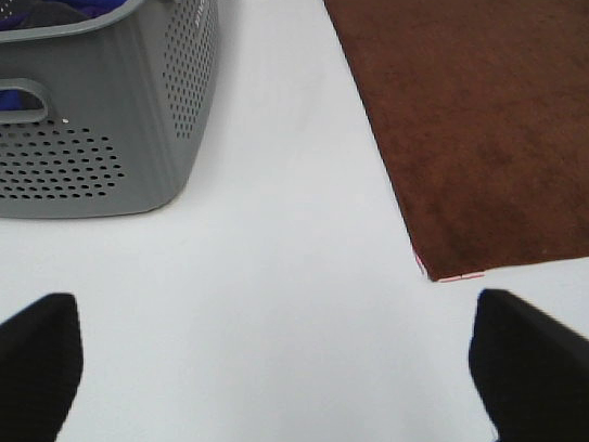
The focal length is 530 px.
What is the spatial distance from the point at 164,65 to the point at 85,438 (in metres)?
0.257

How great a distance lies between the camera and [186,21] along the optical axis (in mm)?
425

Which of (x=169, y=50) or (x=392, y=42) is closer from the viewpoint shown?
(x=169, y=50)

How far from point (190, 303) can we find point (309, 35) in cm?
36.6

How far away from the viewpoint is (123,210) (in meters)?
0.448

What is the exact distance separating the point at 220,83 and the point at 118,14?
26.6cm

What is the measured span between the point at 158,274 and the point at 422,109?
0.990ft

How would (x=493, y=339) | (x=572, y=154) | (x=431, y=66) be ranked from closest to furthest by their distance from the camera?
(x=493, y=339) → (x=572, y=154) → (x=431, y=66)

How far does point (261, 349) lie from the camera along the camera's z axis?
38.6 cm

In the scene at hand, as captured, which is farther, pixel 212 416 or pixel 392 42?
pixel 392 42

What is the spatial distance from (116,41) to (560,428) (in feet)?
1.008

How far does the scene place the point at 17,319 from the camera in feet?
0.332

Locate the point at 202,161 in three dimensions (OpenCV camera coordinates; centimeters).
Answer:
(-8.7, -5.6, 49.8)

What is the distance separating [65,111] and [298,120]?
24.1cm

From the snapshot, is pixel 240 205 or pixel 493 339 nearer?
pixel 493 339

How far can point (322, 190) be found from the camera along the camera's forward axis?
18.68 inches

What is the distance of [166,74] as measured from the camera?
389mm

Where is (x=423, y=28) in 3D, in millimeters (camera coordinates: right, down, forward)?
(150, -224, 620)

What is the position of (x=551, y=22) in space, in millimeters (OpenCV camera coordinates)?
(296, -230, 621)

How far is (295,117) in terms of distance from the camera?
0.535m

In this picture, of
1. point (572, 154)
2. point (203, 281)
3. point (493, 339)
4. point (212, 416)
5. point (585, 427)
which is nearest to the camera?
point (585, 427)

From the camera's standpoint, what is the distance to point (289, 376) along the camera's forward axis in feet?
1.228

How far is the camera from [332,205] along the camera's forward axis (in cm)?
46.4
